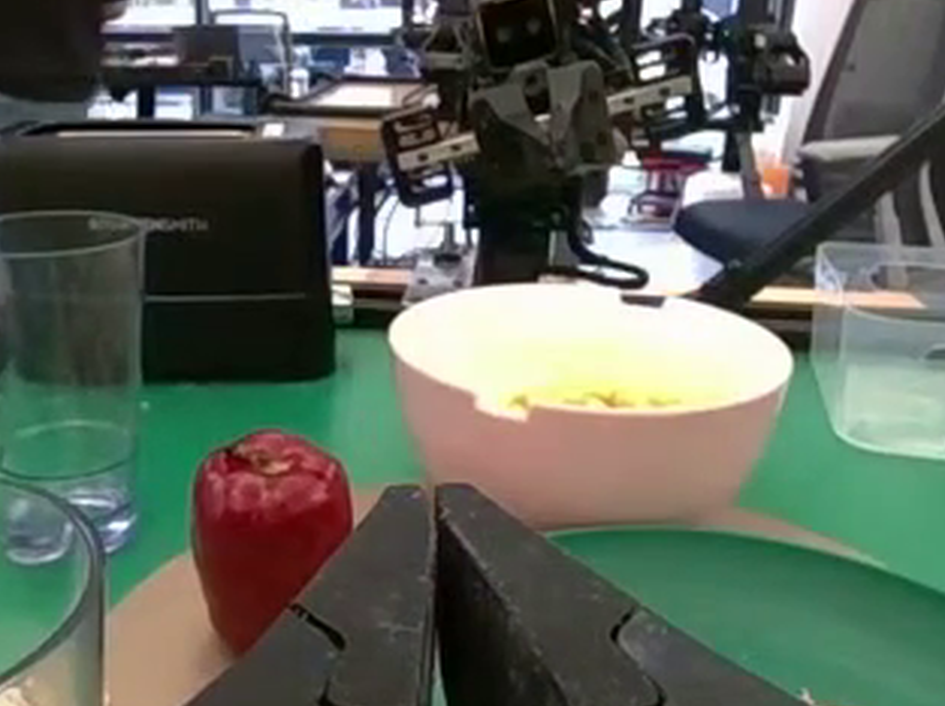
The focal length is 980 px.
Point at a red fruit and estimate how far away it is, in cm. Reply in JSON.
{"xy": [273, 484], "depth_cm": 35.2}
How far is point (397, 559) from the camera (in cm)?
8.4
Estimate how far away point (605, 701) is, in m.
0.061
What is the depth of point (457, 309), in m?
0.520
